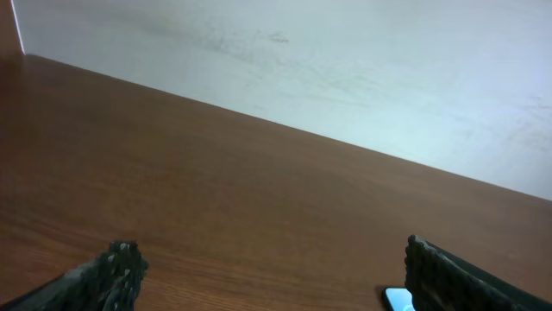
how do i move the hand so it points straight at the phone, left/right and up/down
[A] left: 13.2 centimetres, up: 19.7 centimetres [B] left: 13.2 centimetres, down: 19.7 centimetres [C] right: 13.2 centimetres, down: 19.7 centimetres [D] right: 13.2 centimetres, up: 19.7 centimetres
-> C
Give the along-axis distance from the fingertip plane to the phone.
[A] 31.9 centimetres [B] 49.4 centimetres [C] 13.3 centimetres [D] 20.6 centimetres
-> C
